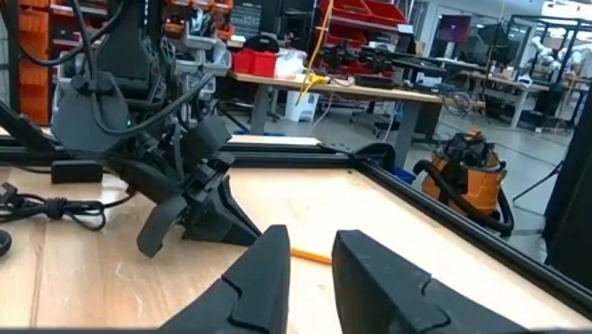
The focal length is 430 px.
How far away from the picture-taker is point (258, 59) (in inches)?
87.58

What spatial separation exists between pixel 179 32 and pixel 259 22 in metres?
2.520

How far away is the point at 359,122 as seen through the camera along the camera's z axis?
4.614 m

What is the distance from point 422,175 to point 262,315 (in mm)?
2976

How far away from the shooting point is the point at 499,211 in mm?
2863

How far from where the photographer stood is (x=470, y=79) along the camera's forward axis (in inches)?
214.91

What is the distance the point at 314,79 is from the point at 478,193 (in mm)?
1177

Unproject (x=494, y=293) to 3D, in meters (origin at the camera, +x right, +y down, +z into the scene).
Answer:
(0.202, 0.129, 0.458)

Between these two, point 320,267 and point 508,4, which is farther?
point 508,4

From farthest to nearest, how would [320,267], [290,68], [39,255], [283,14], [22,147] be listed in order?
[283,14] → [290,68] → [22,147] → [320,267] → [39,255]

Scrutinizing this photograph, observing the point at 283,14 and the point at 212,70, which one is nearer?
the point at 212,70

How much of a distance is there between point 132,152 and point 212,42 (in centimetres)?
173.7

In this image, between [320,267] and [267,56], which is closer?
[320,267]

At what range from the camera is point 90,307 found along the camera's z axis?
320 mm

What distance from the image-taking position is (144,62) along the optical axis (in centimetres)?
41.1

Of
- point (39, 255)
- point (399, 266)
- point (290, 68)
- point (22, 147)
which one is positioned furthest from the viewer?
point (290, 68)

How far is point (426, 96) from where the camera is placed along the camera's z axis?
2.798 metres

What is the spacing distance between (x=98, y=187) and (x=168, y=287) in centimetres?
21.7

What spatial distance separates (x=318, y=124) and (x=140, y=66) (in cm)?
387.3

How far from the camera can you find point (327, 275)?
428mm

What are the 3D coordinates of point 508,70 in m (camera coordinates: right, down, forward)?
(2.640, -1.208, 5.571)

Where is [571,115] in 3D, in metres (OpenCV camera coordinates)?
(3.495, -0.656, 5.734)

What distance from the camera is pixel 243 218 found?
0.447 m
